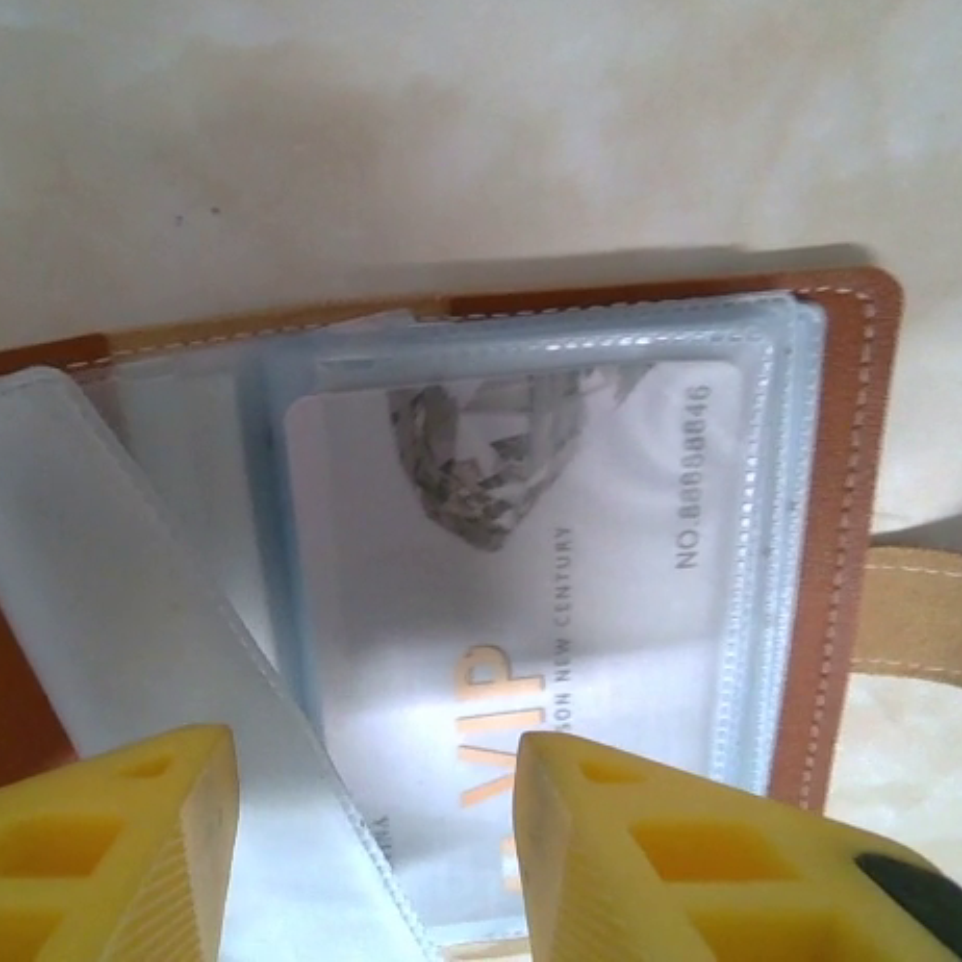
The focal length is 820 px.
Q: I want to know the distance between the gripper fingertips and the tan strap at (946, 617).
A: 92 mm
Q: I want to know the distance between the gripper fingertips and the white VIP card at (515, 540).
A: 32 mm
